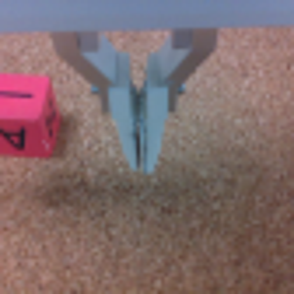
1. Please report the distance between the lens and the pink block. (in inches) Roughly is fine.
8 in.
